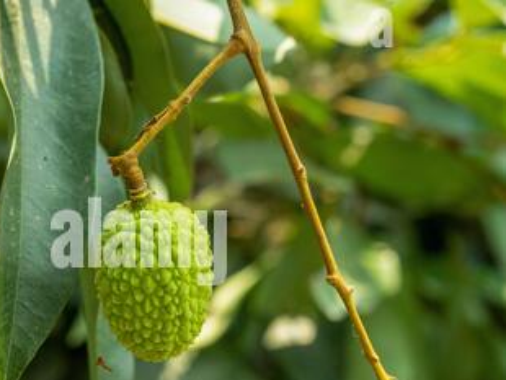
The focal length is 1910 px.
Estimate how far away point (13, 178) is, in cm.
36.6
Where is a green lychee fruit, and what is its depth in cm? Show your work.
Location: (154, 278)
Edges: (150, 199), (159, 361)
Size in the image = sqrt((159 - 150)^2 + (361 - 199)^2) = 162 px
Actual size: about 3.3 cm
Distance = focal length * actual size / size in the image = 1910 * 3.3 / 162 = 38.9 cm
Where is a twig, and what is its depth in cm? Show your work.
Location: (162, 121)
Edges: (124, 181), (232, 39)
Size in the image = sqrt((232 - 124)^2 + (181 - 39)^2) = 178 px
Actual size: about 3.5 cm
Distance = focal length * actual size / size in the image = 1910 * 3.5 / 178 = 37.6 cm
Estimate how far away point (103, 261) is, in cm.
38.7
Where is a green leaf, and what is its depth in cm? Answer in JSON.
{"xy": [103, 343], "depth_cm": 42.1}
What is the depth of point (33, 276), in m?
0.364
